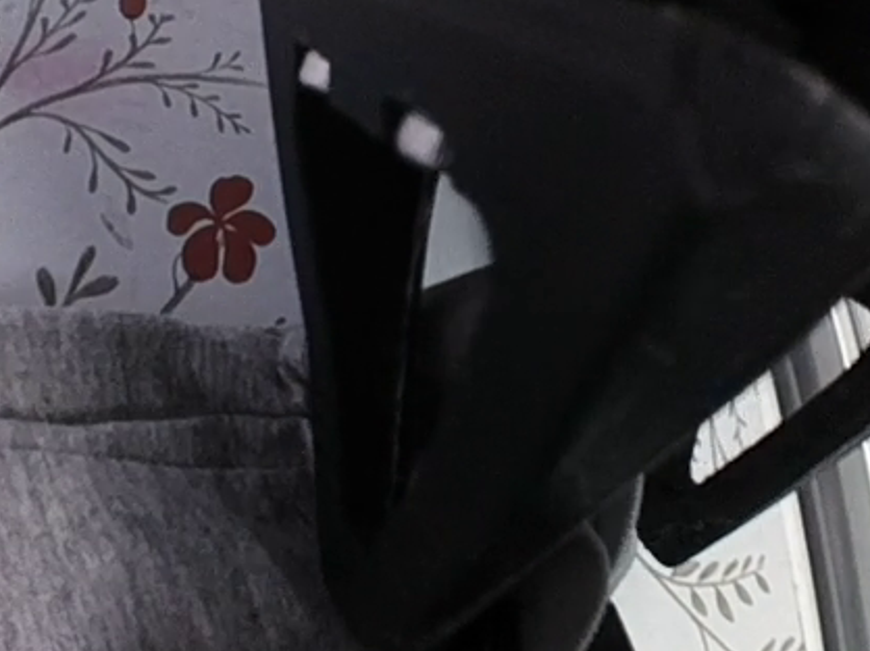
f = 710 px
Q1. Where's the grey underwear @ [65, 570] relative to you, gripper frame, all three ways, in metres?
A1. 0.057 metres left, then 0.025 metres up, then 0.018 metres back

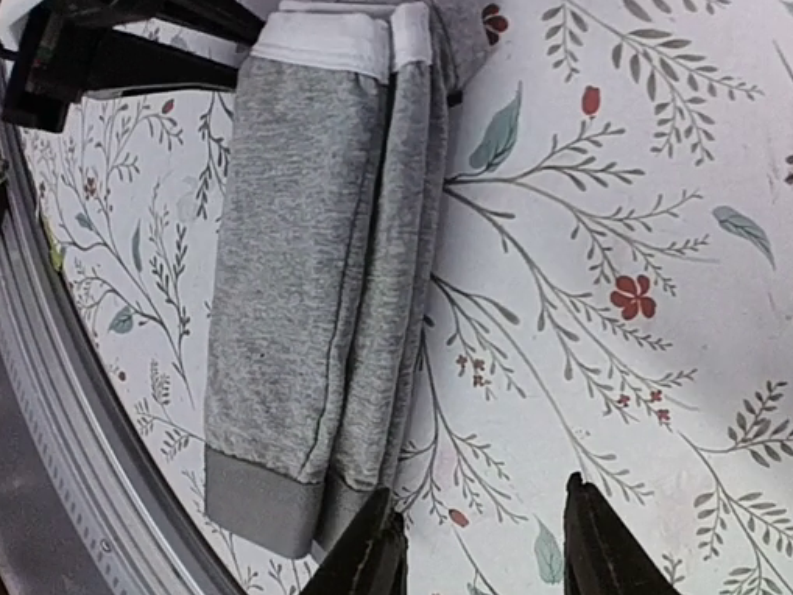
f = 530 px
Q2. Where's the darker waistband relative to you, gripper frame, all three ways, in metres?
A2. 0.078 metres left, then 0.069 metres down, then 0.048 metres forward

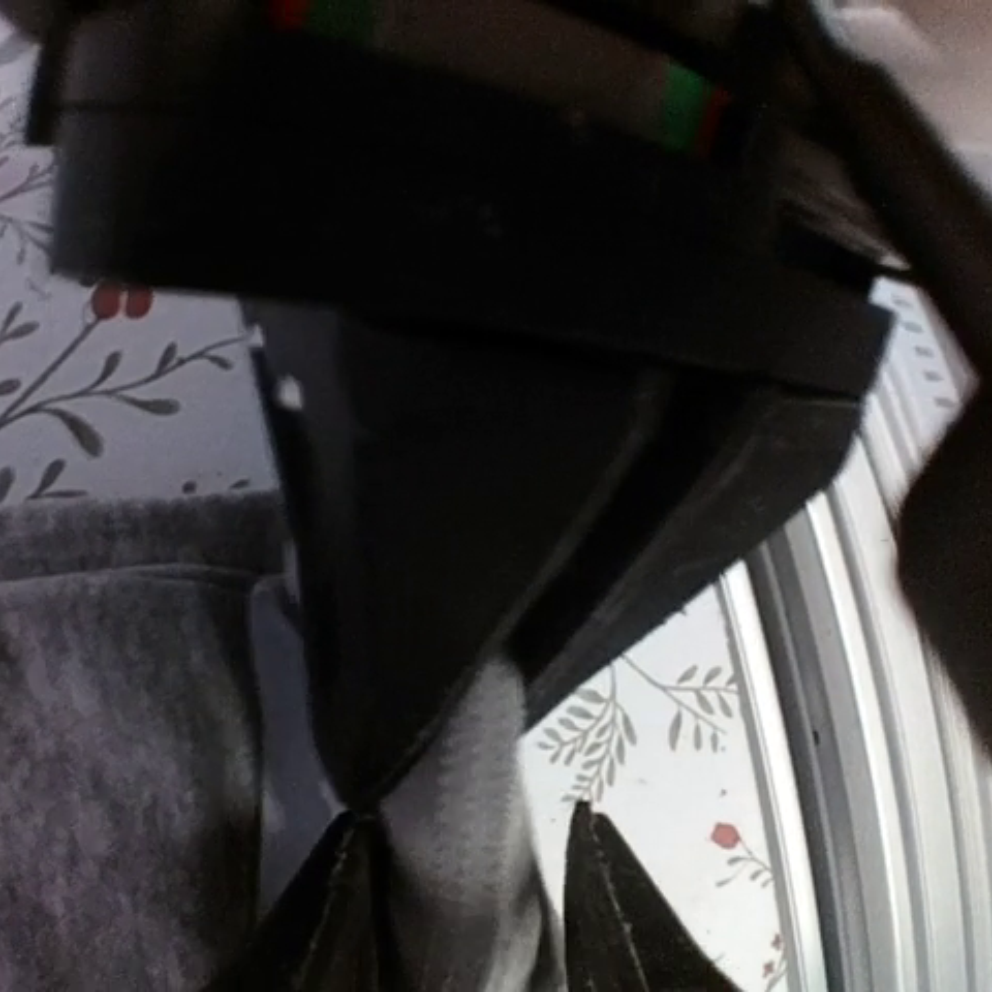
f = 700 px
Q3. Where's the underwear @ [23, 767] relative to you, gripper frame, all three ways, in metres?
A3. 0.058 metres left, then 0.023 metres up, then 0.012 metres back

